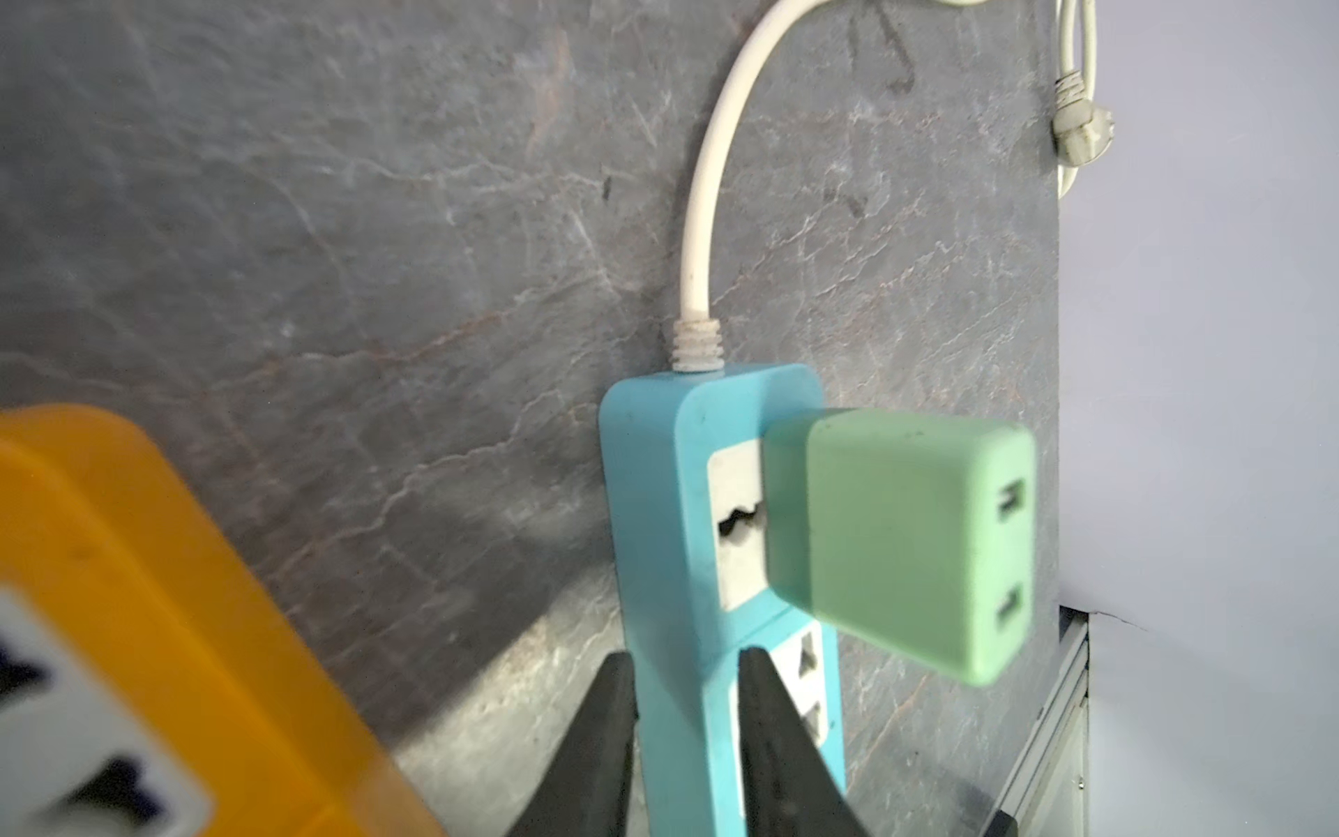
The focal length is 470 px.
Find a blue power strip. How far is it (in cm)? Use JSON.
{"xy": [671, 416], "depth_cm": 9.4}
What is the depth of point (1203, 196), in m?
0.311
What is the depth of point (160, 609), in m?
0.051
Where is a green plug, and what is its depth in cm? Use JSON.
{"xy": [899, 495], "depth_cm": 8.0}
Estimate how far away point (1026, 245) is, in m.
0.296
